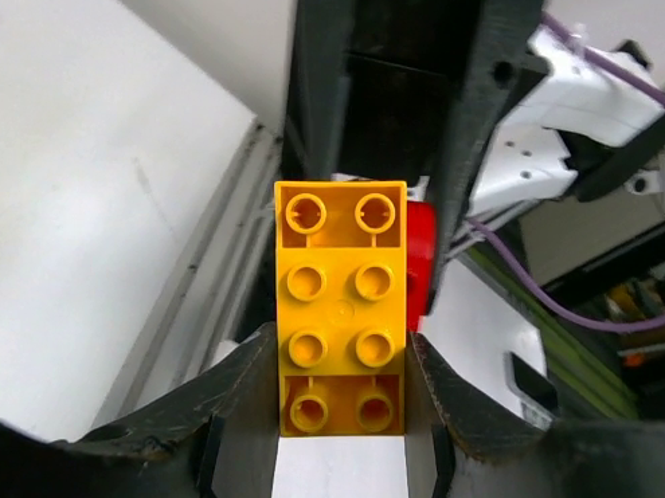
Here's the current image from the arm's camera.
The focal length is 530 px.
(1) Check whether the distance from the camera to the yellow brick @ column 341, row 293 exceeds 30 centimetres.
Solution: no
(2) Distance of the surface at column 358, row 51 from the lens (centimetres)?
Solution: 19.2 centimetres
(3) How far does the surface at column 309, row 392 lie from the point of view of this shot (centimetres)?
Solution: 13.3 centimetres
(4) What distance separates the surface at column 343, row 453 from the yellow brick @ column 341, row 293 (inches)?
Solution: 17.1 inches
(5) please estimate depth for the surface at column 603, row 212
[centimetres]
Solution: 356.1 centimetres
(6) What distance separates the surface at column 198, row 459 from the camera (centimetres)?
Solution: 7.3 centimetres
